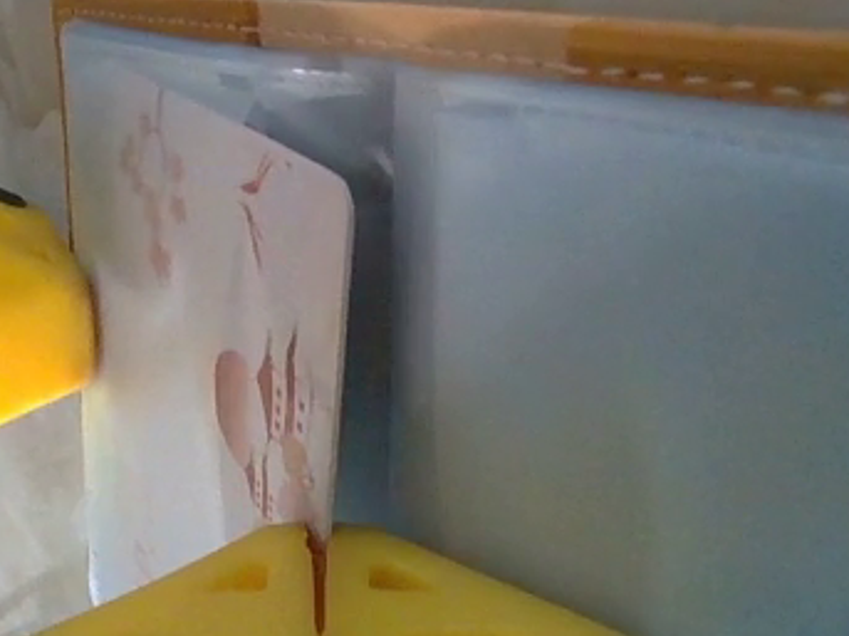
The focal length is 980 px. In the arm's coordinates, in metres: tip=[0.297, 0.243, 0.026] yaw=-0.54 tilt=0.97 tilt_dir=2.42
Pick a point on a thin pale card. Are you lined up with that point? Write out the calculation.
Thin pale card: pixel (211, 231)
Going straight down, the gripper lands at: (382, 551)
Offset right in the image ≈ -0.022 m
Offset up in the image ≈ 0.029 m
Image right, in the arm's axes = (cos(yaw), sin(yaw)) = (cos(-0.54), sin(-0.54)) = (0.858, -0.514)
Image up, in the arm's axes = (-sin(yaw), cos(yaw)) = (0.514, 0.858)
Move = offset right · image right + offset up · image up = -0.022 · (0.858, -0.514) + 0.029 · (0.514, 0.858) = (-0.004, 0.036) m
Target = tip + move = (0.297, 0.243) + (-0.004, 0.036) = (0.293, 0.279) m
Distance to move = √((-0.004)² + 0.036²) = 0.036 m
Lined up (within 0.02 m)? 0.036 ≥ 0.02, so no
